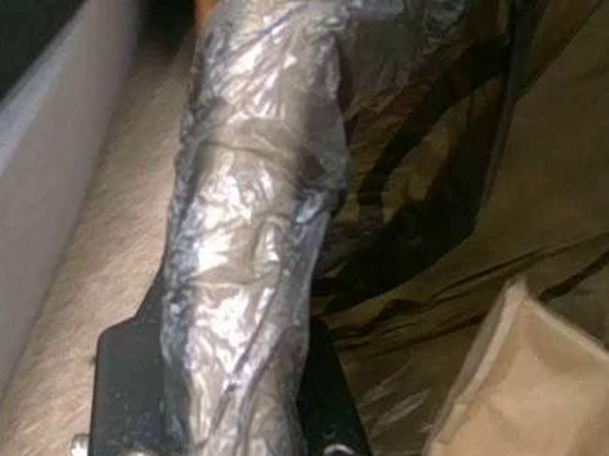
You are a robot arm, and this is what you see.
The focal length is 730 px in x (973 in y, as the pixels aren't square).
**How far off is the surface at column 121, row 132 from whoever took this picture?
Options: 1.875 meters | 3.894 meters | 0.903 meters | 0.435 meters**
0.903 meters

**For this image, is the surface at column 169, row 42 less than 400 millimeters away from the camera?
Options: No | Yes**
No

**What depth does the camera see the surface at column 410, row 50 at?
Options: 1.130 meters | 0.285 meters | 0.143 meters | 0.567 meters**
0.143 meters

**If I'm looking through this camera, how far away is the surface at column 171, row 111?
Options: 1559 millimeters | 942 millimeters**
942 millimeters

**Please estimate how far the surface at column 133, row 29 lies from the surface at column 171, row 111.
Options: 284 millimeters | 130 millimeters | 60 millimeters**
130 millimeters

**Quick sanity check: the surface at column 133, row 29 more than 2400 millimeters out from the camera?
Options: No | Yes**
No

